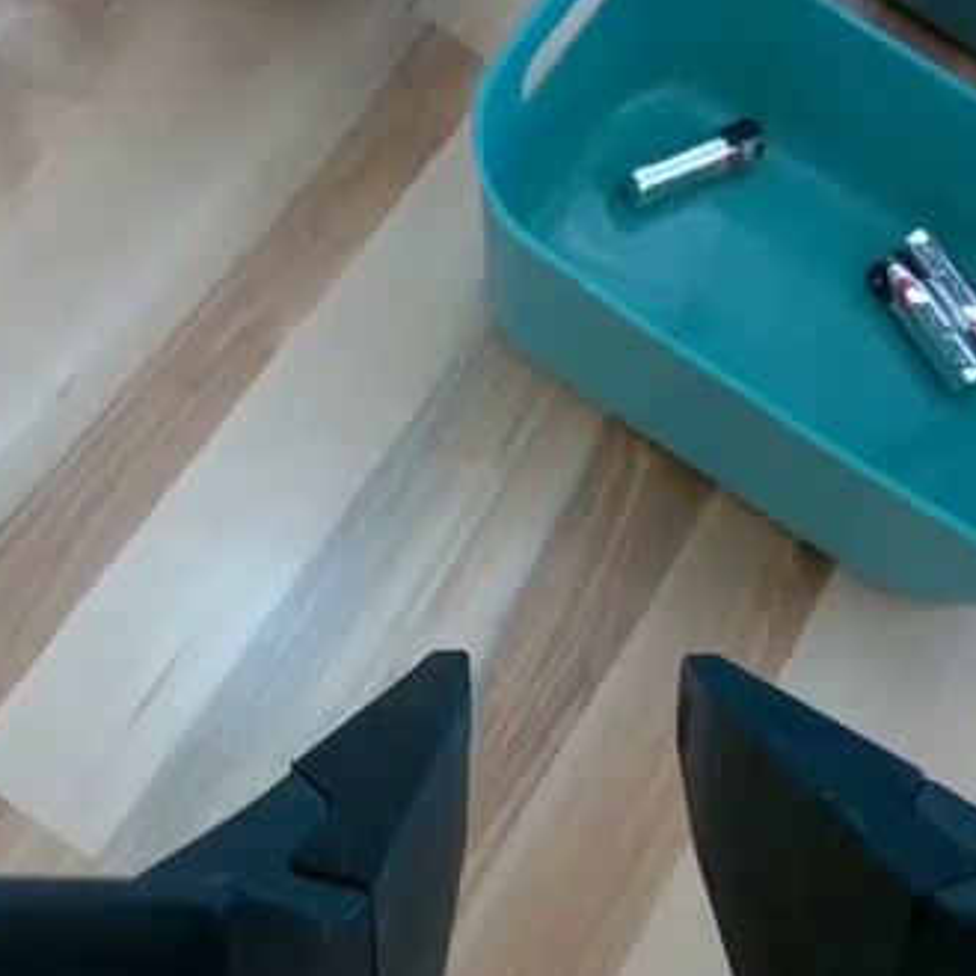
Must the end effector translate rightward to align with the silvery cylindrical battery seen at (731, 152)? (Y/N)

Y

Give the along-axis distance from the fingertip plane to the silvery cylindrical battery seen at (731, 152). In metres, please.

approx. 0.230 metres

